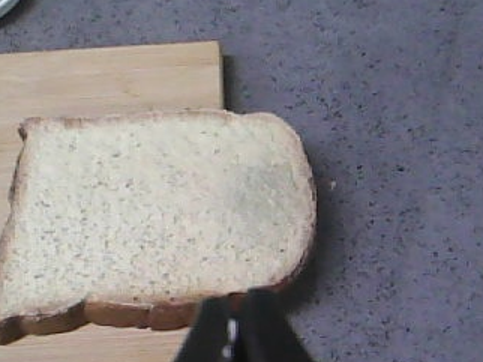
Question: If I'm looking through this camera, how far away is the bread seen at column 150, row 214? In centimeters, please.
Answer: Roughly 33 cm from the viewpoint.

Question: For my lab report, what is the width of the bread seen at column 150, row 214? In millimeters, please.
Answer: It's about 137 mm across.

